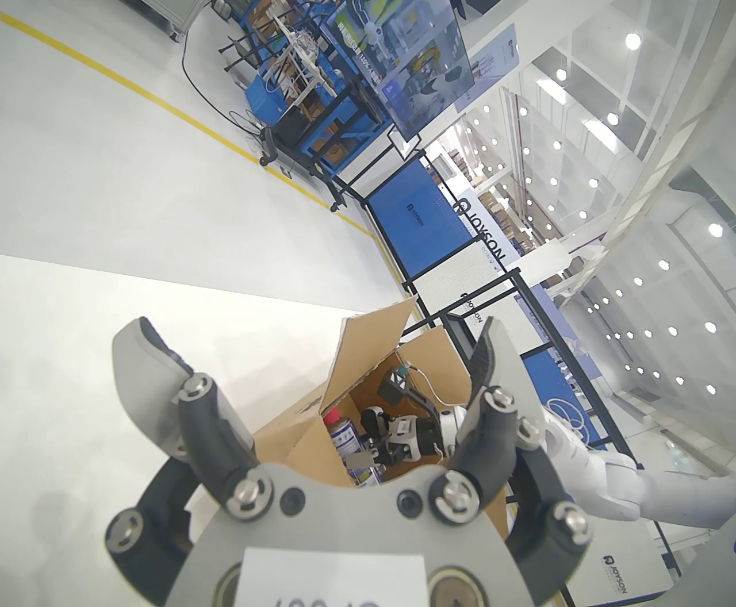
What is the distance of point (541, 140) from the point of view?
4838 millimetres

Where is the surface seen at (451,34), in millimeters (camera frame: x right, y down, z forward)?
(845, -2329, 2182)

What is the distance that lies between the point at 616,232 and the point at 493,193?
2.37 m

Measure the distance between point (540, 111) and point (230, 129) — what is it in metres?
5.13

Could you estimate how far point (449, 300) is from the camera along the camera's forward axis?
3275mm

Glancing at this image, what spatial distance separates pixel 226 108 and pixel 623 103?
202.75 inches

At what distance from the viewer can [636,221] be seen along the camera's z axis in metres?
4.66

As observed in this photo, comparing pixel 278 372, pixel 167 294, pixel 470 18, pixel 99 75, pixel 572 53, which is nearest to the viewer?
pixel 167 294

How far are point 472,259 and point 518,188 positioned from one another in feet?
12.35

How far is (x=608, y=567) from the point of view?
2163mm

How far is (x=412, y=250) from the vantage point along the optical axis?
3.59 m

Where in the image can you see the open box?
[368,345]

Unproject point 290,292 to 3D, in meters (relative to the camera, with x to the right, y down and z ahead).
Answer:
(-0.399, -0.105, 1.782)

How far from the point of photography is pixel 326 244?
2.54m

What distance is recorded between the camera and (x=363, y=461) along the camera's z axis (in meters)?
0.42

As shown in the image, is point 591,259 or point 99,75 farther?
point 591,259

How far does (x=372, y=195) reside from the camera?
4.00m

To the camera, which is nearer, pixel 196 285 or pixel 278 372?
pixel 278 372
